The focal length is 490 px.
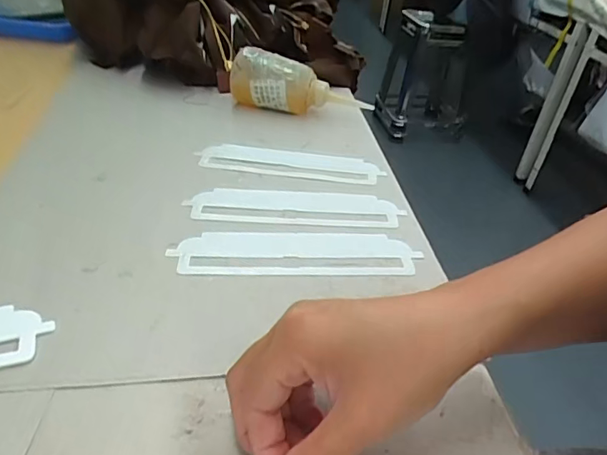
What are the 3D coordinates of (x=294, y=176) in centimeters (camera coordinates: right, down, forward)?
(-0.9, -5.0, 47.4)

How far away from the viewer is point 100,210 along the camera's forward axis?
0.411 metres

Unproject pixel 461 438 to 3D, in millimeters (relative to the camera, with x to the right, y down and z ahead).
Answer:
(86, 115, 265)

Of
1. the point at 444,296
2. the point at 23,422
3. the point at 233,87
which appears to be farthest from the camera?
the point at 233,87

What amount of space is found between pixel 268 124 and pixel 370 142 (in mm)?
125

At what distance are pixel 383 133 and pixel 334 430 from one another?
1.954 m

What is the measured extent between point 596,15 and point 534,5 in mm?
243

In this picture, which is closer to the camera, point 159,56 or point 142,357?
point 142,357

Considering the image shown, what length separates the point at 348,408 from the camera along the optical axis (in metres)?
0.204

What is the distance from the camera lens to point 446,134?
2104 mm

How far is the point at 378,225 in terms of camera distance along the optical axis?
1.357 feet

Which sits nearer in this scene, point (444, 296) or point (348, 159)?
point (444, 296)

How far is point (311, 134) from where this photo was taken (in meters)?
0.559

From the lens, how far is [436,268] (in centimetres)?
37.0

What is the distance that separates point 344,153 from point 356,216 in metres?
0.123

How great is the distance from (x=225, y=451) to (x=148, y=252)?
0.170m

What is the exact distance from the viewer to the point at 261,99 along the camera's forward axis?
572 mm

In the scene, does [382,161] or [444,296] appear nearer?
[444,296]

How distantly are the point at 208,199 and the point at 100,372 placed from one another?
7.31 inches

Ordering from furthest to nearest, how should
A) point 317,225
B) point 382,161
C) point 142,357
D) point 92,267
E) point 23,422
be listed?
1. point 382,161
2. point 317,225
3. point 92,267
4. point 142,357
5. point 23,422

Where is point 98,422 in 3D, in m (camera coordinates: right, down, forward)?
(-0.109, 0.103, 0.258)

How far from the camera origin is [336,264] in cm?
37.0

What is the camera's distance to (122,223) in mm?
396
